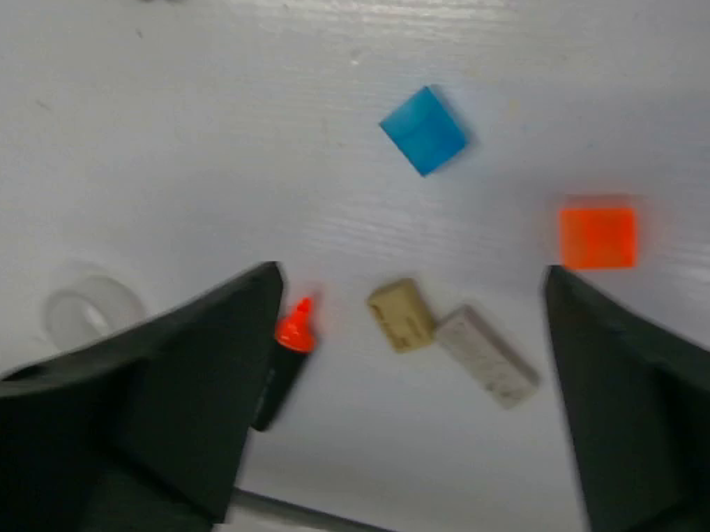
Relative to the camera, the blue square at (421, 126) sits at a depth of 22.9 centimeters.
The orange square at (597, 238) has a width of 3.0 centimeters.
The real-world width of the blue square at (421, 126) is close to 2.6 centimeters.
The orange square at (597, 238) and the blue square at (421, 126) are 8.7 centimeters apart.
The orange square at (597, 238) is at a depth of 22.7 centimeters.
